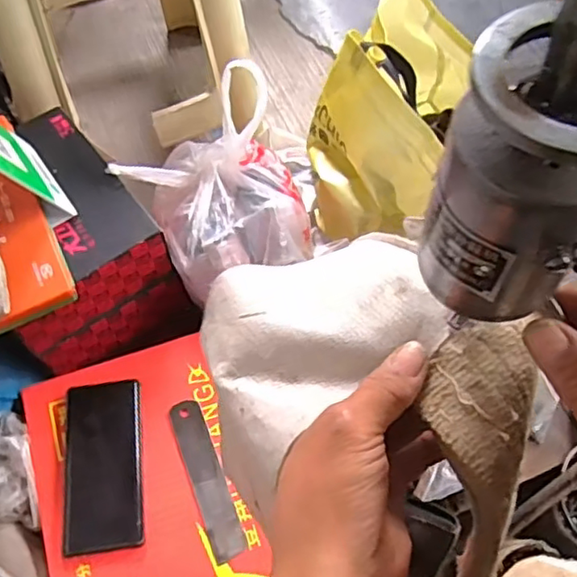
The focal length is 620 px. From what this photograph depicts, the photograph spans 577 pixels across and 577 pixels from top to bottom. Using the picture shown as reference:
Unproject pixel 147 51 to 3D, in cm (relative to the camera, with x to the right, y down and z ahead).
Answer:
(-22.2, -37.3, 95.9)

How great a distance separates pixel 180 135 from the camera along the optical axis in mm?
786

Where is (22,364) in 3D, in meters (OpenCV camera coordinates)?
(-0.272, 0.078, 0.625)

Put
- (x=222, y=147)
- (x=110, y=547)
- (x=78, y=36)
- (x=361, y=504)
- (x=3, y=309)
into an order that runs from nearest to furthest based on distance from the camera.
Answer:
1. (x=361, y=504)
2. (x=3, y=309)
3. (x=110, y=547)
4. (x=222, y=147)
5. (x=78, y=36)

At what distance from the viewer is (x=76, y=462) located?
577 millimetres

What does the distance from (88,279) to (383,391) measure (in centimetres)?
36.8

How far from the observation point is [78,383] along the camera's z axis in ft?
2.036

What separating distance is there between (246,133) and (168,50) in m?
0.439

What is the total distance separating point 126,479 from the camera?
574mm

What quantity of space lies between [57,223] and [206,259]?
0.144m

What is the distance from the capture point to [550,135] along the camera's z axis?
16.3cm

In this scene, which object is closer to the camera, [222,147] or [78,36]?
[222,147]

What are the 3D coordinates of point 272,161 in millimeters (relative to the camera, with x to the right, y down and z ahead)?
(-17, -139, 673)

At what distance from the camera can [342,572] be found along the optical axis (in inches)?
9.90

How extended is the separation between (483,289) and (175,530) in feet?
1.427

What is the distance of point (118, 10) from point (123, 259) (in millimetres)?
607

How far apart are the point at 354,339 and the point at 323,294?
0.108ft

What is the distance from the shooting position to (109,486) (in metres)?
0.571

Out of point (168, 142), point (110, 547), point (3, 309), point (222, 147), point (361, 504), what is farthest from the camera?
point (168, 142)

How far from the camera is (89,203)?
0.600 meters

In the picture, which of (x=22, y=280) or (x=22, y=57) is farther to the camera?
(x=22, y=57)

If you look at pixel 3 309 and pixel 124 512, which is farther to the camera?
pixel 124 512

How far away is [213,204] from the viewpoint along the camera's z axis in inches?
25.01
